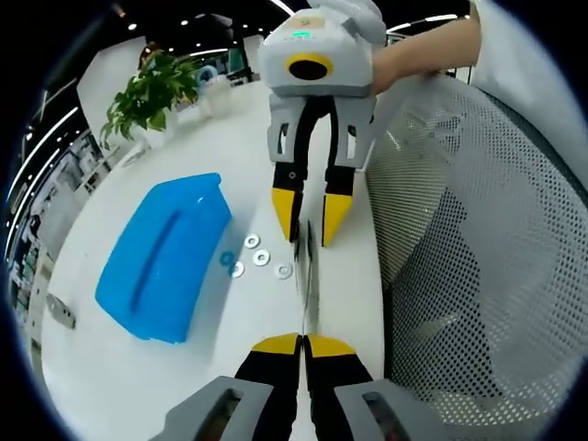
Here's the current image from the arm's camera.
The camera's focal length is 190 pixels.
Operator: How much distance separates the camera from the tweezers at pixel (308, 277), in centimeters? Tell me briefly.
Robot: Approximately 15.9 centimetres.
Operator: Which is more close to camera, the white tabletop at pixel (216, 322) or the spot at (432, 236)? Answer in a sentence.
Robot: The white tabletop at pixel (216, 322) is nearer.
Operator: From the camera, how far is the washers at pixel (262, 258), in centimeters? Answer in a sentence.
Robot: It's 17.5 centimetres away.
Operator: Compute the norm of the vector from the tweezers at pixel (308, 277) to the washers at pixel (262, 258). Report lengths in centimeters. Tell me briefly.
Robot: Looks like 4.7 centimetres.
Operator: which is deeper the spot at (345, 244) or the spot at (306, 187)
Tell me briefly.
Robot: Looks like the spot at (306, 187).
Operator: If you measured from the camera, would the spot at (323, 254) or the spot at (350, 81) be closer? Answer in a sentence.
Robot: The closer one is the spot at (350, 81).
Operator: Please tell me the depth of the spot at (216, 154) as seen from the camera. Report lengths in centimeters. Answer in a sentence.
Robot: The spot at (216, 154) sits about 32.3 centimetres away.
